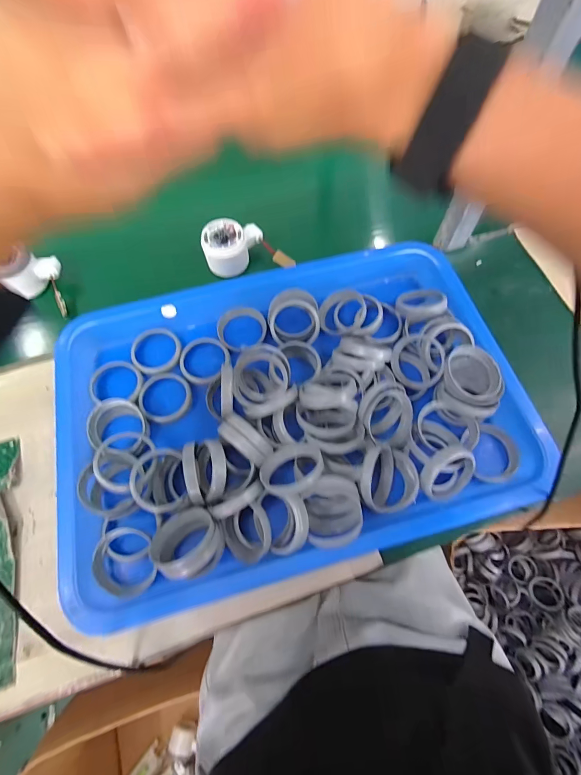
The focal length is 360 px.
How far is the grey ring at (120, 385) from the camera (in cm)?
40.1
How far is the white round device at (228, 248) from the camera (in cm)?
48.2
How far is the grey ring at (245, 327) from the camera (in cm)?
43.7
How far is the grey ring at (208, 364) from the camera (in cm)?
41.6
